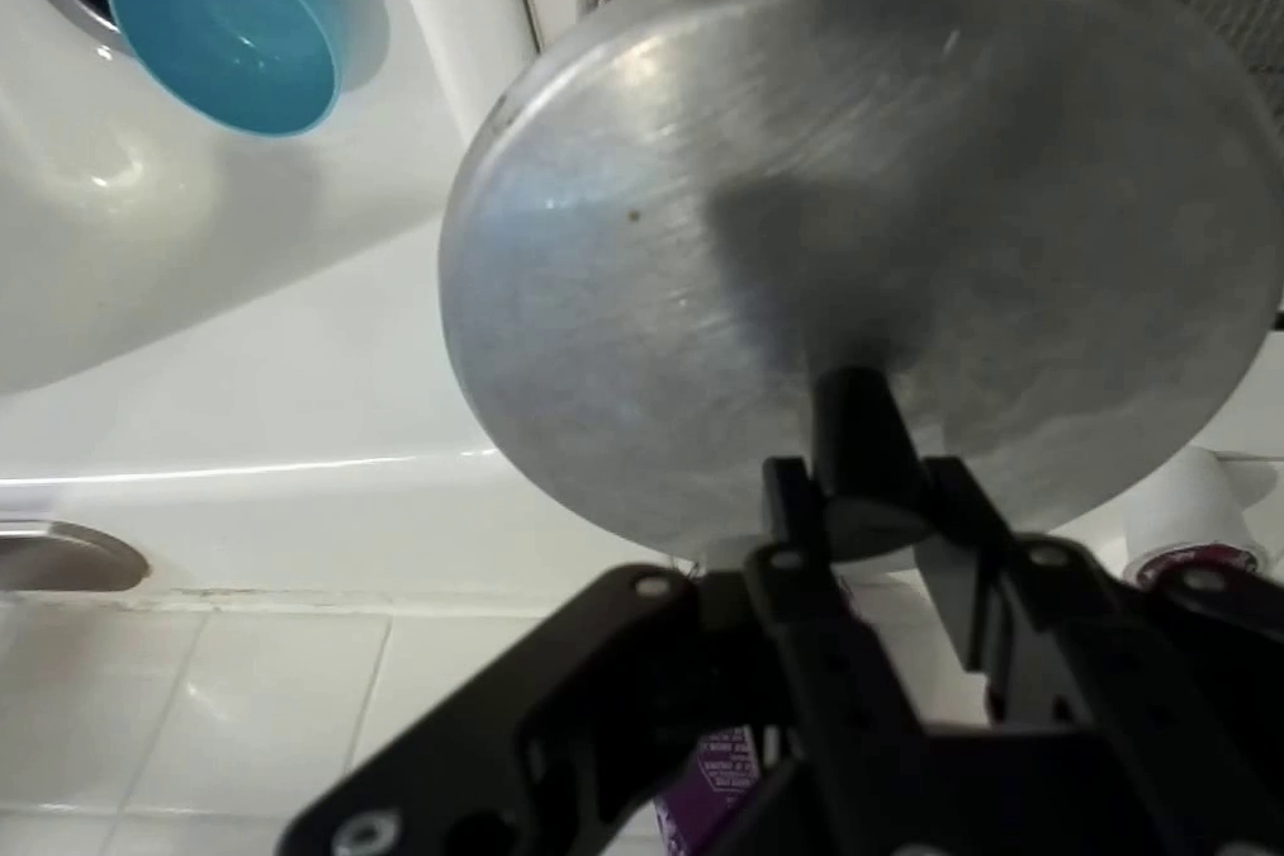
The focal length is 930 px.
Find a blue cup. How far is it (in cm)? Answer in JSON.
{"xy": [226, 8], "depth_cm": 42.7}
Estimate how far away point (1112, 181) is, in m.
0.141
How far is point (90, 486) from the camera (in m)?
0.454
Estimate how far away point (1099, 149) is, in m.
0.137
